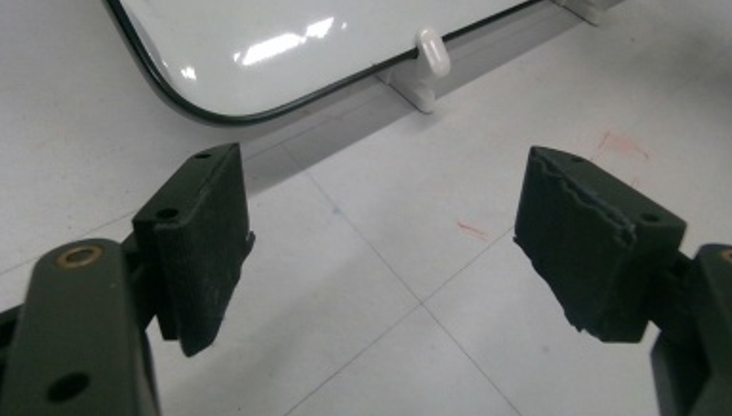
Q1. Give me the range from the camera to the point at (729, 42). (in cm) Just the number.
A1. 31.5

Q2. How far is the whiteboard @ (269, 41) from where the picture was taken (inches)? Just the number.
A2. 5.9

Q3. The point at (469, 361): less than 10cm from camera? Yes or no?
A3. No.

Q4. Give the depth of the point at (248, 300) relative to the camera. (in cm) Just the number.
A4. 14.3

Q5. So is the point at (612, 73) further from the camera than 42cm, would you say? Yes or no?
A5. No.

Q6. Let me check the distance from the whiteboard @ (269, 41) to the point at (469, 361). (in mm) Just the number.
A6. 135

